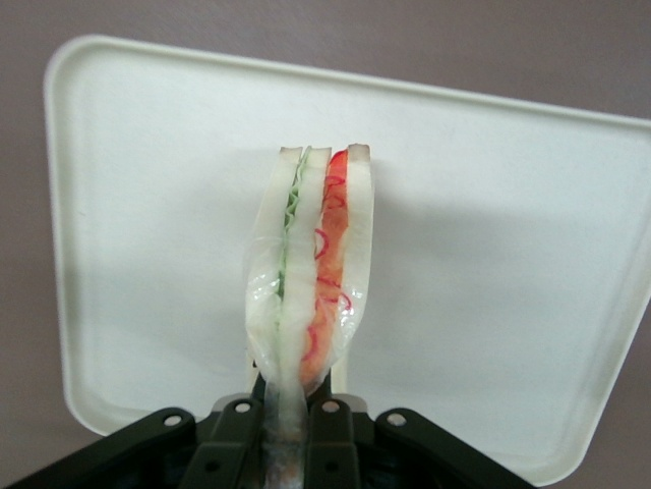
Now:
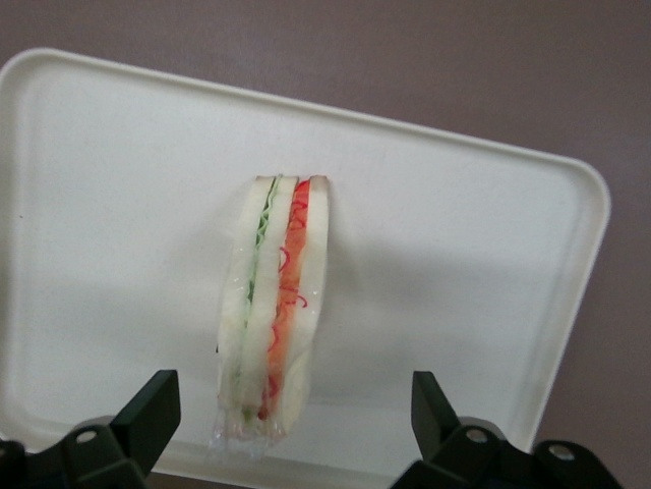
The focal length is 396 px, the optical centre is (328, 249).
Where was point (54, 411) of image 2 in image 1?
[129, 398]
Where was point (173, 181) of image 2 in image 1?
[232, 169]
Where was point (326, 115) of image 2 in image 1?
[390, 89]
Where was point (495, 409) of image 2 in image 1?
[563, 380]
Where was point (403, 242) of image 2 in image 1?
[471, 220]
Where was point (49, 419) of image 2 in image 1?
[125, 406]
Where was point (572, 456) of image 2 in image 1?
on the gripper
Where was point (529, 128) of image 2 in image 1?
[611, 90]
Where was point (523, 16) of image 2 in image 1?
out of view
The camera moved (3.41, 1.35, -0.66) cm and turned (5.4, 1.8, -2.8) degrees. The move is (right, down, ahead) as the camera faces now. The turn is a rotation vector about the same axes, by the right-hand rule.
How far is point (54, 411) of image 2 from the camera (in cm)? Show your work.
Match in image 1: (129, 398)
Lens distortion: small
With the camera's turn undone = (129, 398) rotated by (-5.4, -1.8, 2.8) degrees = (96, 434)
Parallax in x = 96 - 54 = 42 px
Pixels from centre = 96 - 328 = -232 px
Depth = (focal length · move right - pixels from centre · move ahead) / parallax = (396 · 3.41 - (-232) · (-0.66)) / 42 = (1350.36 - 153.12) / 42 = 1197.24 / 42 = 28.5 cm
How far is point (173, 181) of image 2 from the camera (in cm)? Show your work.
Match in image 1: (232, 169)
Lens distortion: small
With the camera's turn undone = (232, 169) rotated by (-5.4, -1.8, 2.8) degrees = (223, 202)
Parallax in x = 223 - 173 = 50 px
Pixels from centre = 223 - 328 = -105 px
Depth = (focal length · move right - pixels from centre · move ahead) / parallax = (396 · 3.41 - (-105) · (-0.66)) / 50 = (1350.36 - 69.3) / 50 = 1281.06 / 50 = 25.6 cm
